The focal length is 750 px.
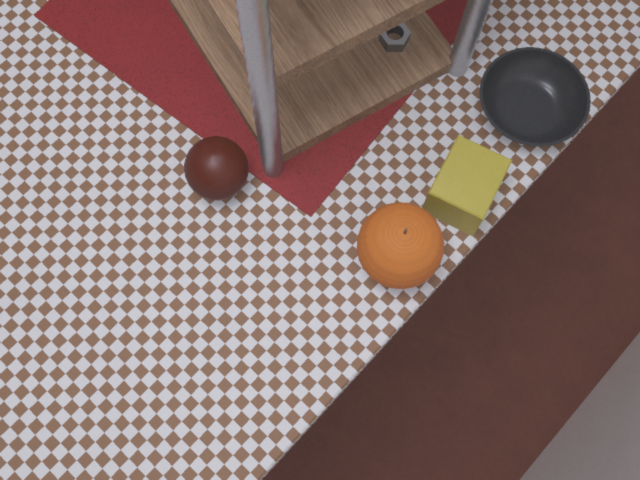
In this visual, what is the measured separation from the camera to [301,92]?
70.2 centimetres

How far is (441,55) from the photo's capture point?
715 millimetres

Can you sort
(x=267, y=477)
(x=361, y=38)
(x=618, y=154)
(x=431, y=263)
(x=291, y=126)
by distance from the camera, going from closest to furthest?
1. (x=361, y=38)
2. (x=431, y=263)
3. (x=291, y=126)
4. (x=267, y=477)
5. (x=618, y=154)

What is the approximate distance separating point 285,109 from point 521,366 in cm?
88.2

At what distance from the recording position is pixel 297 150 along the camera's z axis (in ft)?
2.272

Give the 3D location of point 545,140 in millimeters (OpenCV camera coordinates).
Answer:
(208, -92, 695)

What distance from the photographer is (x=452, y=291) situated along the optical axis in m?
1.438

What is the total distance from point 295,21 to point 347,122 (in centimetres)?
15.0

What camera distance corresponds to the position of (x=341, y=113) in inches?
27.39

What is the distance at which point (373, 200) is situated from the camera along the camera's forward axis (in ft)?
2.266

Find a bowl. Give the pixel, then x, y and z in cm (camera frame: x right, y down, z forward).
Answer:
[535,96], at (20.6, -13.7, 72.0)

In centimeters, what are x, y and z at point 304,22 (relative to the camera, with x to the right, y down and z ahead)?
(-1.2, -16.4, 56.7)

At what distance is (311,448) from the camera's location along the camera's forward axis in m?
1.347

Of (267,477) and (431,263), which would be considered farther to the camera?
(267,477)

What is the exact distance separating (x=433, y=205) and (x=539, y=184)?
0.914m

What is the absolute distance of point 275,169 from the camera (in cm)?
67.7

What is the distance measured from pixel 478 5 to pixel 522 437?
3.109ft

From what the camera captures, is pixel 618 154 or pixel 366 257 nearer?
pixel 366 257

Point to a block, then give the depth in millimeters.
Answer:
[466,185], 644 millimeters
